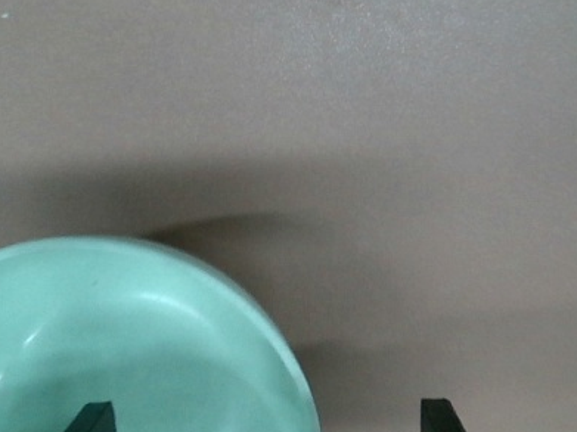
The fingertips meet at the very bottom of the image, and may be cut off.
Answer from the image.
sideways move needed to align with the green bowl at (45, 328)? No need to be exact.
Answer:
It comes to 8 centimeters to the left.
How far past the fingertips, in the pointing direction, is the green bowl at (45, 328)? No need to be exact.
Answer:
The green bowl at (45, 328): 4 centimeters.
